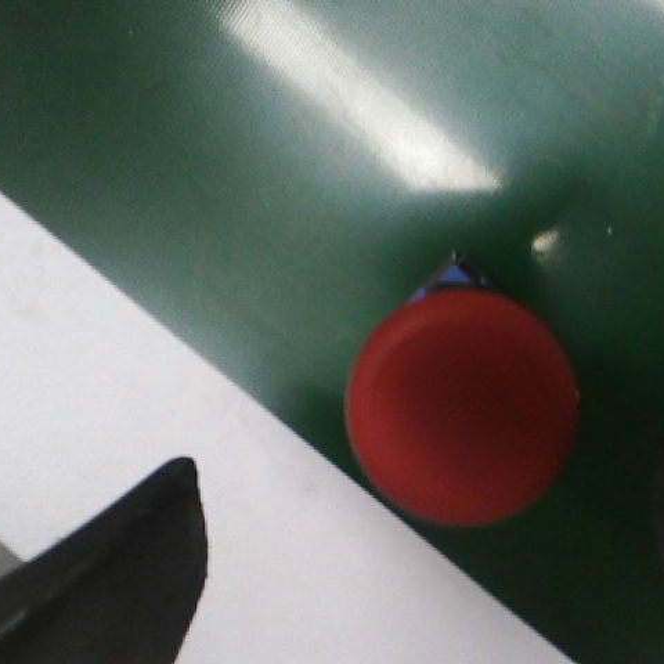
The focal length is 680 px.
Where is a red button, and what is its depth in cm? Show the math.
Position in the image: (464, 397)
Opposite edges: (410, 513), (514, 304)
Span in pixels = sqrt((514 - 410)**2 + (513 - 304)**2) = 233 px
Actual span ~ 3.9 cm
Depth = focal length * actual span / span in pixels = 680 * 3.9 / 233 = 11.4 cm
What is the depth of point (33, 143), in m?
0.191
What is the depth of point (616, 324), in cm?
18.1
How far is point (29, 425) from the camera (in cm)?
27.7
